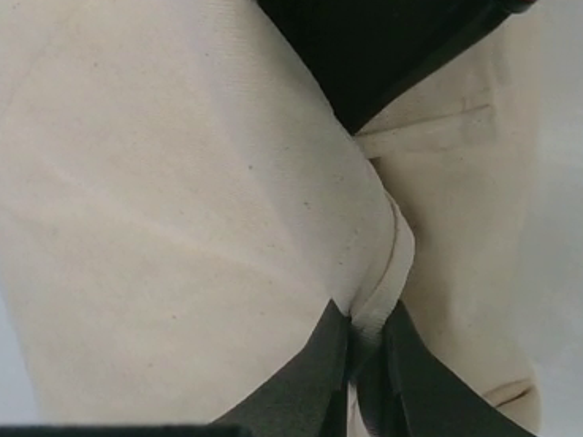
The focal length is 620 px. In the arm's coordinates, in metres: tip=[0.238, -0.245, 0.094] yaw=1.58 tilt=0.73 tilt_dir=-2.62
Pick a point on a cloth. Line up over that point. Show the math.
Cloth: at (178, 198)
Spot straight below the gripper: (439, 260)
Gap right in the picture ≈ -0.087 m
Gap up in the picture ≈ 0.017 m
Picture right, in the arm's axes = (cos(yaw), sin(yaw)) = (cos(1.58), sin(1.58)) = (-0.009, 1.000)
Picture up, in the arm's axes = (-sin(yaw), cos(yaw)) = (-1.000, -0.009)
Move = gap right · picture right + gap up · picture up = -0.087 · (-0.009, 1.000) + 0.017 · (-1.000, -0.009) = (-0.016, -0.087) m
Target = tip + move = (0.238, -0.245) + (-0.016, -0.087) = (0.222, -0.332) m
Length of the move = √((-0.016)² + (-0.087)²) = 0.088 m
Lined up before moving (within 0.02 m)? 0.088 ≥ 0.02, so no
